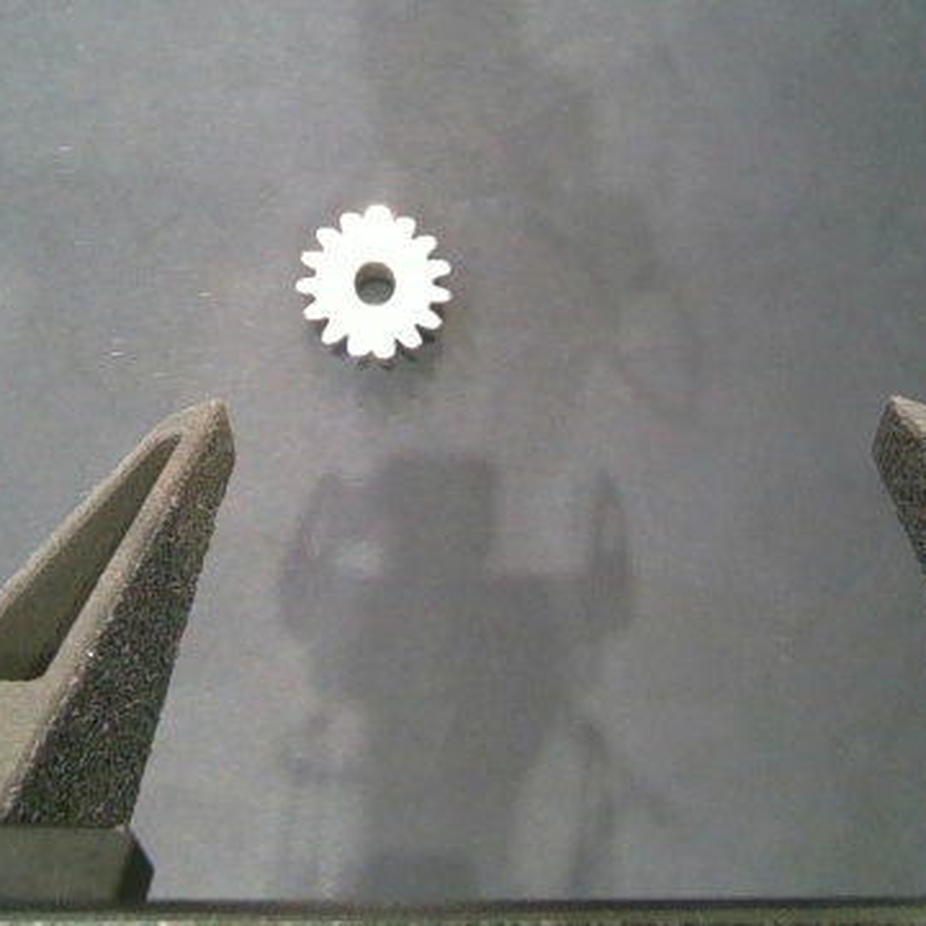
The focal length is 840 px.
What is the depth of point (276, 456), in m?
0.308
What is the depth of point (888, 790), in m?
0.337
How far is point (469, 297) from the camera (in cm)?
31.4
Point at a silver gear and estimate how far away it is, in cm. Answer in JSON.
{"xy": [371, 248], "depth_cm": 28.5}
